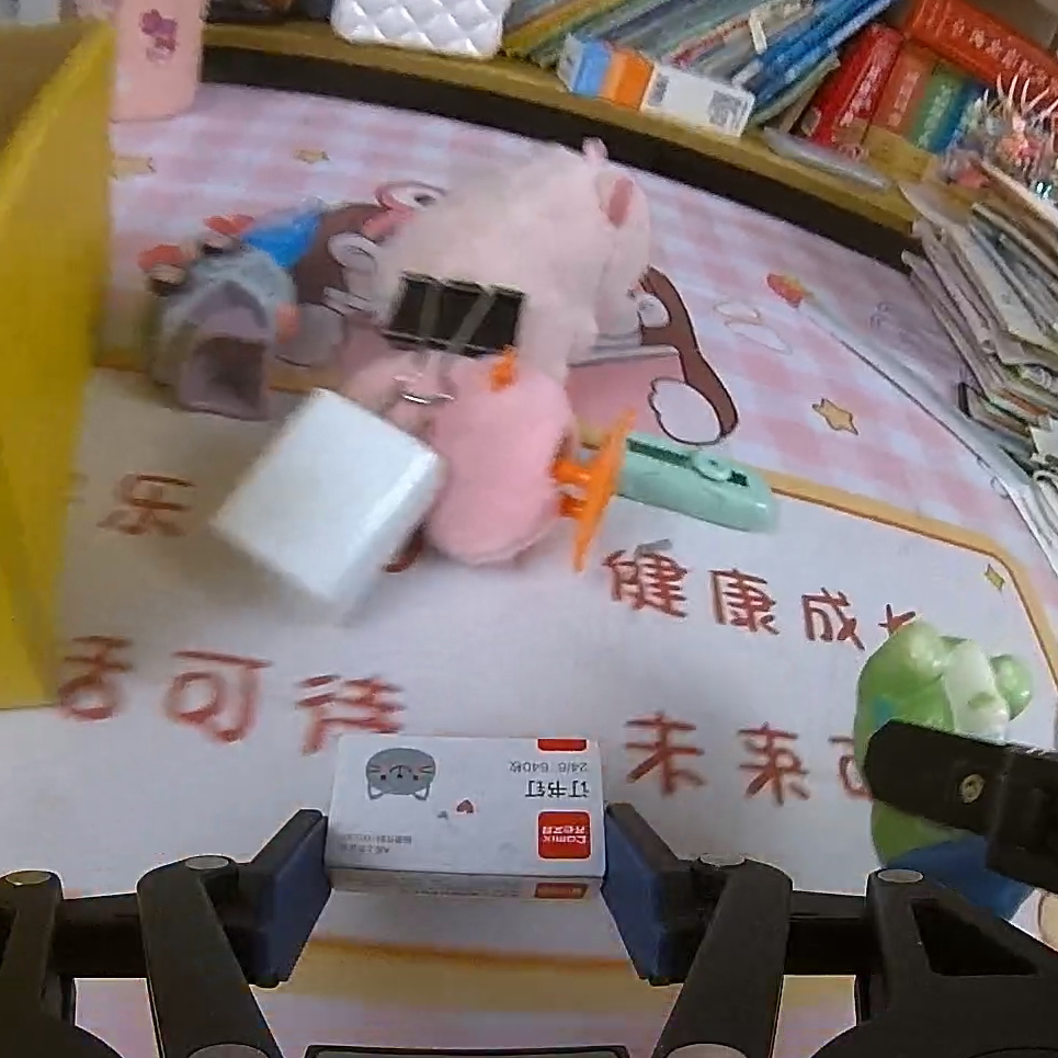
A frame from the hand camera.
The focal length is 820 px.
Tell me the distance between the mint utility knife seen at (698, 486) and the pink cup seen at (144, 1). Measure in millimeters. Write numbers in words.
Four hundred thirty-four millimetres
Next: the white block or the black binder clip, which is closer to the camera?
The white block
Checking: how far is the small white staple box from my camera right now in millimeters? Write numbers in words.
One hundred forty-five millimetres
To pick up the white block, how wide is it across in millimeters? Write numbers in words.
Forty-six millimetres
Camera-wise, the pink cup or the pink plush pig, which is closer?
The pink plush pig
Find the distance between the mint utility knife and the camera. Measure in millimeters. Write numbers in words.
Two hundred eighty-two millimetres
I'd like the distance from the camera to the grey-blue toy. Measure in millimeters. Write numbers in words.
Two hundred forty-two millimetres
